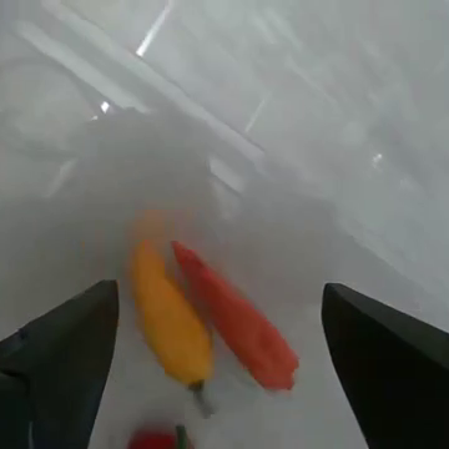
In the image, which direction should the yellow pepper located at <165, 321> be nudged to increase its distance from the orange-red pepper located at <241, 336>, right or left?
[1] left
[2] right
[1]
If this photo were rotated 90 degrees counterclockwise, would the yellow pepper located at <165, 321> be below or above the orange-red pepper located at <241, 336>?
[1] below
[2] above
[1]
